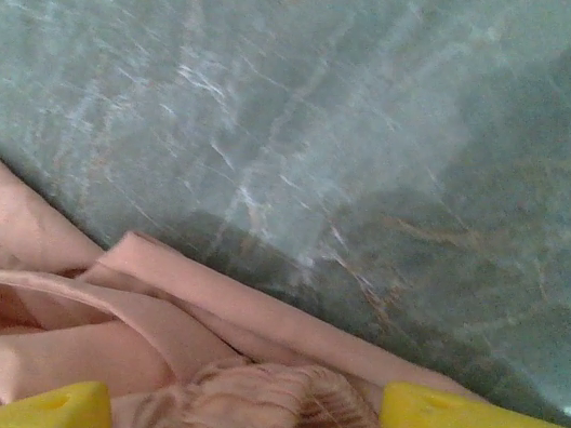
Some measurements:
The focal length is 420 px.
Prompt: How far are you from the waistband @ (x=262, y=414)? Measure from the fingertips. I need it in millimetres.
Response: Approx. 11 mm

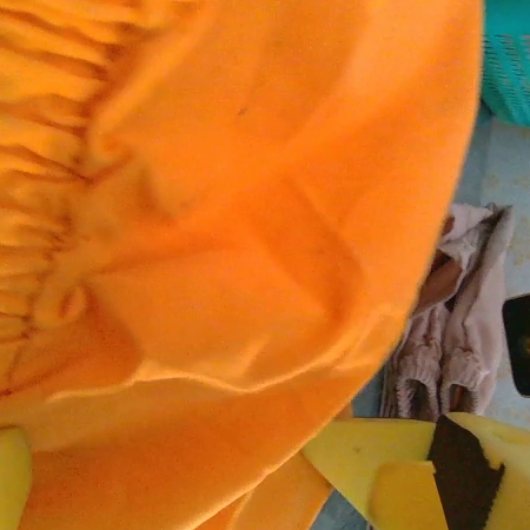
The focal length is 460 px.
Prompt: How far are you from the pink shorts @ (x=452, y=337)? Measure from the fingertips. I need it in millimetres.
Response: Approx. 299 mm

